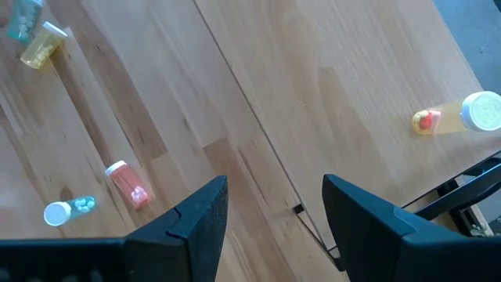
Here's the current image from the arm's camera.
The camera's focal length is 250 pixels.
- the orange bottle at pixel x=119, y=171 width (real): 2.8 cm
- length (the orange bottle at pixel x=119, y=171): 6.8 cm
